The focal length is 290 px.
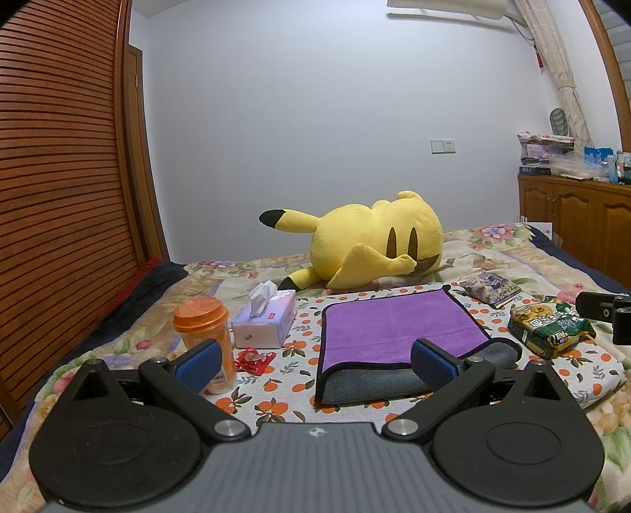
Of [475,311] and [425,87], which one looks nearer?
[475,311]

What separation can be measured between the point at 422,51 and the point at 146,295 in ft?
6.838

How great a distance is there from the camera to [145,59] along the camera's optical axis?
4.874 feet

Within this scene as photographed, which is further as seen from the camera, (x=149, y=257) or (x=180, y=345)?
(x=149, y=257)

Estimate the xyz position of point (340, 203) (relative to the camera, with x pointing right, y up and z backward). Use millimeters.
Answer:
(145, 435, -1804)

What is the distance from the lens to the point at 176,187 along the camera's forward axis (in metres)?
1.799

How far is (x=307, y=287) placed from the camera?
2.797 ft

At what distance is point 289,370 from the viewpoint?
44.7 centimetres

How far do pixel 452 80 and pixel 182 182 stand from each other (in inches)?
77.43

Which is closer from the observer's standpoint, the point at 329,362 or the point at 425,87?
the point at 329,362

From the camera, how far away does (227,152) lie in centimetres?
172.1

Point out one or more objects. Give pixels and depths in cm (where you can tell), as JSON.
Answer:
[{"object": "orange-lidded cup", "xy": [205, 336]}, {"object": "yellow plush", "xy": [371, 249], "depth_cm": 69.6}, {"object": "red wrapper", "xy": [254, 359], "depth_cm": 46.3}, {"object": "tissue box", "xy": [266, 322], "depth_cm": 50.3}, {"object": "purple towel", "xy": [398, 328], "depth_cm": 51.8}]

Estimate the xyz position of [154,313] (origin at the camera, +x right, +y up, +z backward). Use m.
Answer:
(-0.427, -0.108, -0.680)

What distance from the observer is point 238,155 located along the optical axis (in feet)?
5.670

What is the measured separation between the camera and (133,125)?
1.487 meters

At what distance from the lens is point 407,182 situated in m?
1.744

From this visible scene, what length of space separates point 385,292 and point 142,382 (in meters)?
0.659

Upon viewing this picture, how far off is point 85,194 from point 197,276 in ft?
1.574
